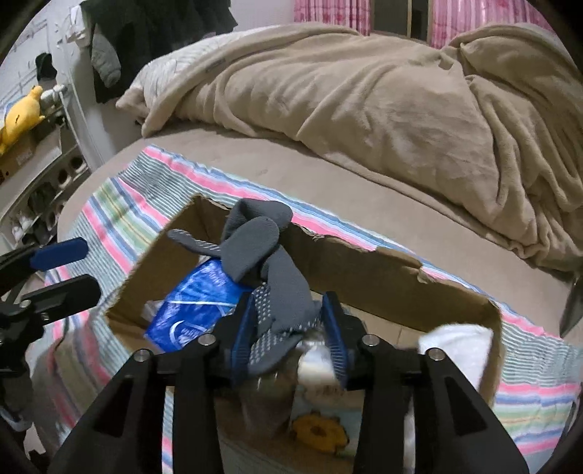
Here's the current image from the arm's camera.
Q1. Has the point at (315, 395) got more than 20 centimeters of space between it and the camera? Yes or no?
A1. No.

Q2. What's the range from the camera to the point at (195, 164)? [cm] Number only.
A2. 29.8

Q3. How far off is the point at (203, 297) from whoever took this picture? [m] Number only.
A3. 0.128

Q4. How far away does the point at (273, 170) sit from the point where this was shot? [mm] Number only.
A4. 346

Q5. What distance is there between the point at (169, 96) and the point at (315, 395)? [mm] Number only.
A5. 574

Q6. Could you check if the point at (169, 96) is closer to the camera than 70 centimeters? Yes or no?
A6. Yes.

